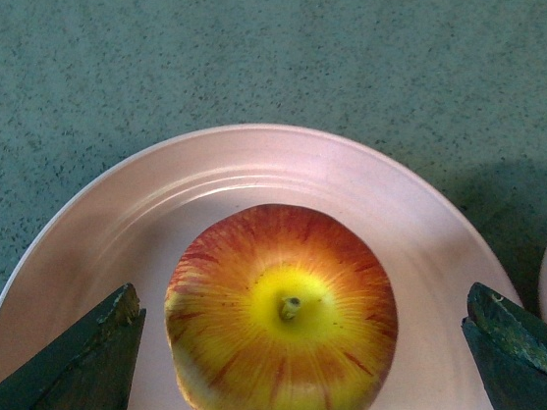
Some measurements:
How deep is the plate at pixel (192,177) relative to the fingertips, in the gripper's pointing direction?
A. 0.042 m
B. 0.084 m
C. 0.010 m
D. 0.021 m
B. 0.084 m
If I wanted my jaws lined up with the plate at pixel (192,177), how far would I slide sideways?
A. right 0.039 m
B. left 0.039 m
B. left 0.039 m
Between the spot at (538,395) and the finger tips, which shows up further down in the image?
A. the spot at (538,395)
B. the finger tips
A. the spot at (538,395)
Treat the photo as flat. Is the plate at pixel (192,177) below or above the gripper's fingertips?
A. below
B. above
B. above
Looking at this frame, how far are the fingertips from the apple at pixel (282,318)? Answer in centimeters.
0.8 cm.
